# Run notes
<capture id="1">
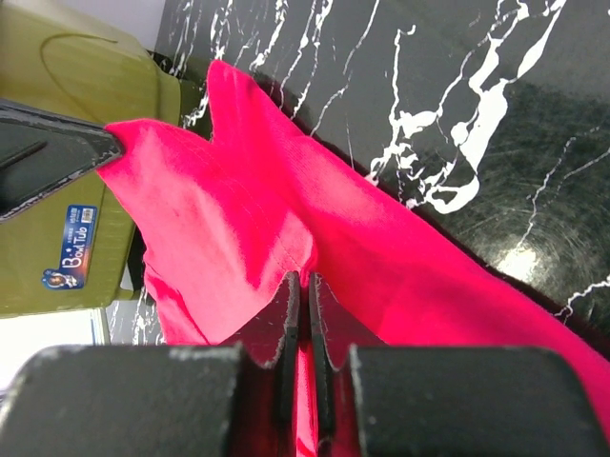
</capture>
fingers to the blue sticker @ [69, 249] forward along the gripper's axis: 17.5 cm
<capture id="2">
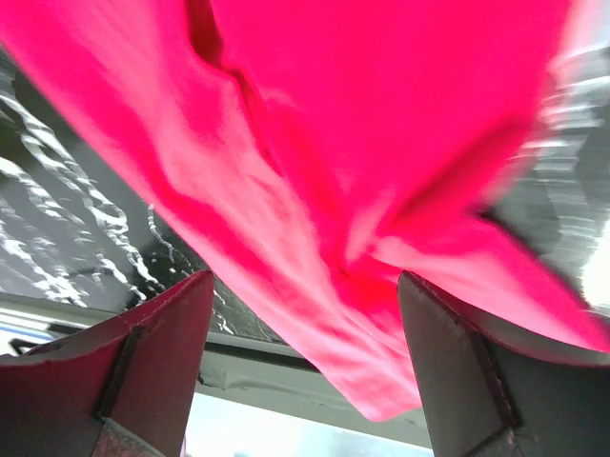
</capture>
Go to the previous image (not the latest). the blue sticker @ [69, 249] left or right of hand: left
